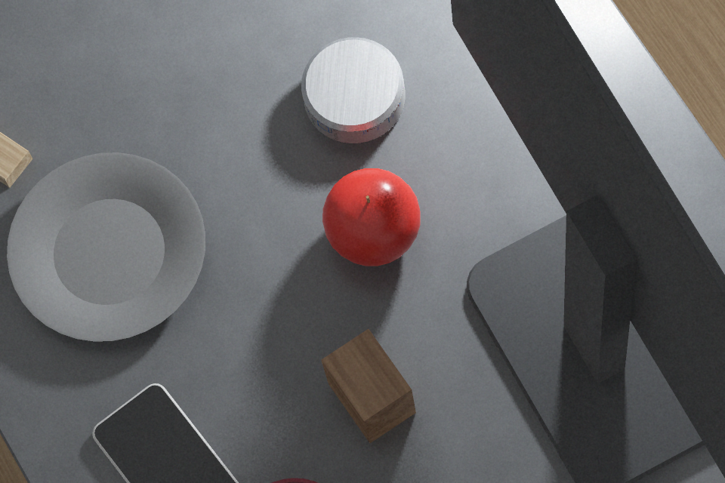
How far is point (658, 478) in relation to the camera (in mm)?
1959

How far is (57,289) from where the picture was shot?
203.9 cm

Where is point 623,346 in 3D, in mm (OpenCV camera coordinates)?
(201, 81, 1914)

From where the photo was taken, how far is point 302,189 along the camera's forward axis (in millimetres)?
2061

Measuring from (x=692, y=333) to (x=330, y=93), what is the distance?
1.586 ft

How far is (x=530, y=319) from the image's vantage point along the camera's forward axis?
1.999 metres

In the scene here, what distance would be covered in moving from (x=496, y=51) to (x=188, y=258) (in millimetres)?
344

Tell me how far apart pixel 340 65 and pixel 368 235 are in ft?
0.544

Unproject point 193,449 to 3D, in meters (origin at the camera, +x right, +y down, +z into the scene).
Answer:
(-0.135, 0.166, 1.985)

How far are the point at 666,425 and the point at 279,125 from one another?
1.350 feet

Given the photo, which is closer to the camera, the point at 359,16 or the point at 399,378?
the point at 399,378

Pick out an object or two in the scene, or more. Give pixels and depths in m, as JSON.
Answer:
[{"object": "can", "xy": [353, 90], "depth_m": 2.049}]

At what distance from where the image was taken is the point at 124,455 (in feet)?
6.519

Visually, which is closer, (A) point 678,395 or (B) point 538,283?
(A) point 678,395

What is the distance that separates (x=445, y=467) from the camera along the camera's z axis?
1.974 meters

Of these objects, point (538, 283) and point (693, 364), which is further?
point (538, 283)

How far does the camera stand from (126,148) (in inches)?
82.06

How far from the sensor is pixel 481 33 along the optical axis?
186.4 cm
